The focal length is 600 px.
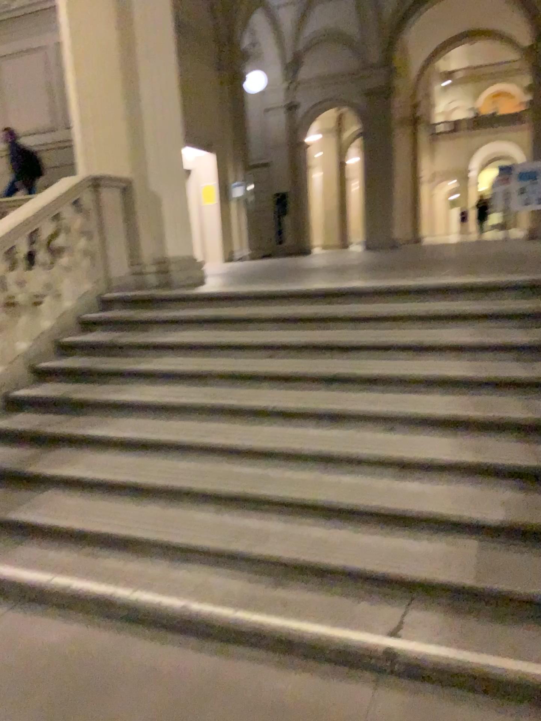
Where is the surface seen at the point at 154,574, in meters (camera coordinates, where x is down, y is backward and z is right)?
(1.06, -2.85, -0.55)

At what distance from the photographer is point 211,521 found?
2.97m

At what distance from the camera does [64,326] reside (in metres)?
4.93

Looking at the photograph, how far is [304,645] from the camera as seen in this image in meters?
2.44

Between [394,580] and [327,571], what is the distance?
317 mm

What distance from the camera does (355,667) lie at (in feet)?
7.72

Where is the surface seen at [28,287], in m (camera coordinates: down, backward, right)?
(-0.50, -4.59, -1.85)

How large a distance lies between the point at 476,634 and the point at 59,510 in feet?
7.14

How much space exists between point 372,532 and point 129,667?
1.17m

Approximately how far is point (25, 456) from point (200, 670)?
5.93ft

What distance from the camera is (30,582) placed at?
294 centimetres

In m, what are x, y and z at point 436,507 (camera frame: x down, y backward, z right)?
(0.72, -2.77, 0.78)

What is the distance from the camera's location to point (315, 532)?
9.13 ft

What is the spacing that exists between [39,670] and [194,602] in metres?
0.67

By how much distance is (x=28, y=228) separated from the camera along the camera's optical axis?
455cm

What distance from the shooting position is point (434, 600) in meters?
2.48

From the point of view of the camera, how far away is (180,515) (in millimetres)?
3031
